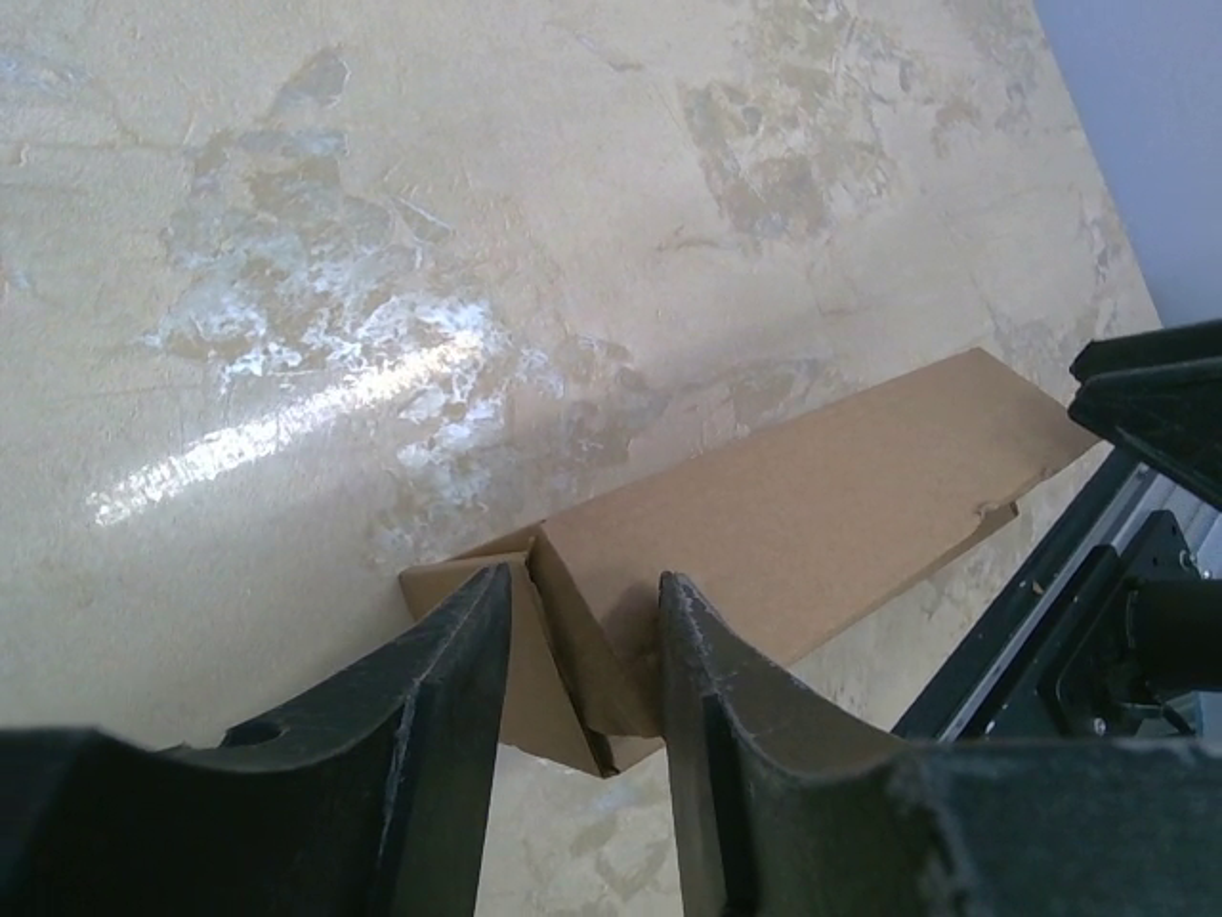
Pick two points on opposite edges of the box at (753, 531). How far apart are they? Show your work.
Physical size: about 5.1 cm
Opposite edges: (721, 449), (802, 655)
Size in the image = sqrt((802 - 721)^2 + (655 - 449)^2) = 221 px
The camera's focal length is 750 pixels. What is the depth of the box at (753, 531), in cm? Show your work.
Depth = focal length * physical size / size in the image = 750 * 5.1 / 221 = 17.3 cm
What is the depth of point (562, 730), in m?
0.164
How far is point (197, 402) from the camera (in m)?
0.206
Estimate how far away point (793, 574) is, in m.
0.168
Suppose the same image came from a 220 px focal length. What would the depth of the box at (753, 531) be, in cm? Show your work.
Depth = focal length * physical size / size in the image = 220 * 5.1 / 221 = 5.1 cm
